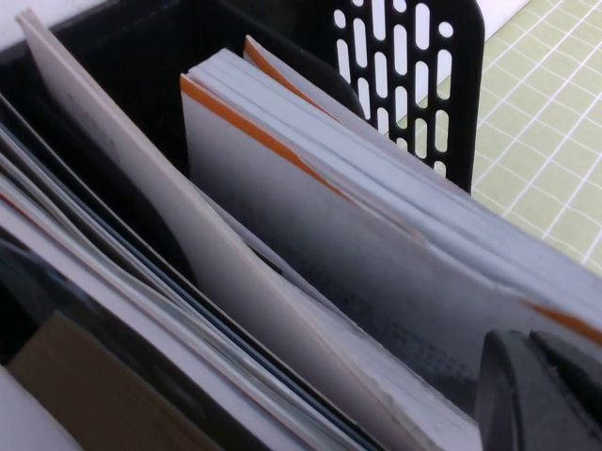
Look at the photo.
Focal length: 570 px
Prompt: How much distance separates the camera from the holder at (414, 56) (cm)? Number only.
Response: 28.9

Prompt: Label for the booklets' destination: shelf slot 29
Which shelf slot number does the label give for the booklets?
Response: The label says the booklets go in shelf slot 29.

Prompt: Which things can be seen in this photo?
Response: Papers or booklets, black plastic holders, a brown piece, a grid-patterned surface, a dark gripper part

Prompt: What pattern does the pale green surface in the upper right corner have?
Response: It has a grid of light lines forming small squares.

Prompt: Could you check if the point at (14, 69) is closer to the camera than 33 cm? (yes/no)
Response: Yes.

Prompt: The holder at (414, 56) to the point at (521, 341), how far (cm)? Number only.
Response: 21.2

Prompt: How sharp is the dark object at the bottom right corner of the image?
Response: Blurry and out of focus

